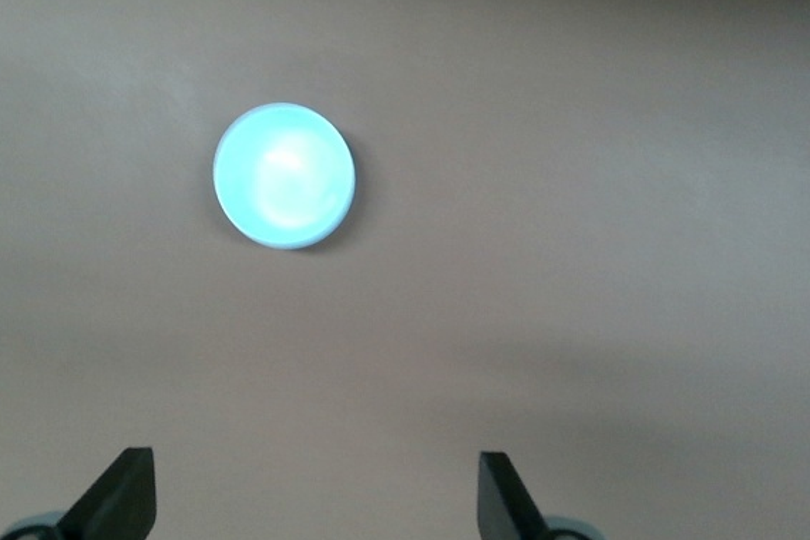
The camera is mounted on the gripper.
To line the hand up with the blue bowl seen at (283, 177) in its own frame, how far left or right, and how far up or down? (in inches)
2.1 left, then 3.8 up

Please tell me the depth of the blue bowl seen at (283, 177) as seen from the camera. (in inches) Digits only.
19.6

